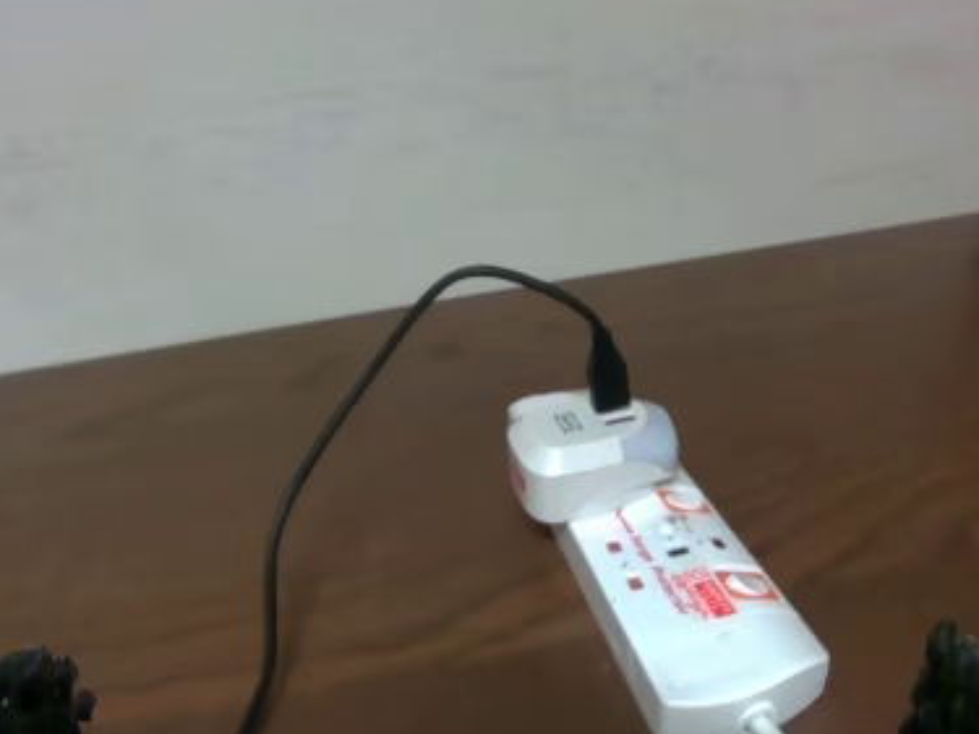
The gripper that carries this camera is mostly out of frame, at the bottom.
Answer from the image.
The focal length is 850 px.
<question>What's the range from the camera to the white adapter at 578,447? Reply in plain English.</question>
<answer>From where the picture was taken, the white adapter at 578,447 is about 34.5 cm away.</answer>
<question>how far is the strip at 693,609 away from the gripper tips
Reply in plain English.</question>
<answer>The strip at 693,609 sits 22.3 cm from the gripper's fingertips.</answer>
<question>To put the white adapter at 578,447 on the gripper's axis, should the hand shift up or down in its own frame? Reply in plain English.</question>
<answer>For pointing at the white adapter at 578,447, the required vertical shift in the gripper's frame is down.</answer>
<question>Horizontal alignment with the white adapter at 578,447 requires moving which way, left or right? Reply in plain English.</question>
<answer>Horizontally, the white adapter at 578,447 is offset from the gripper to the right.</answer>
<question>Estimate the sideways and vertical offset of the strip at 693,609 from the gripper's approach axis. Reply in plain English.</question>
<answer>In the gripper's frame, pointing the fingers straight at the strip at 693,609 calls for a shift of 7.7 cm right and 11.7 cm down.</answer>
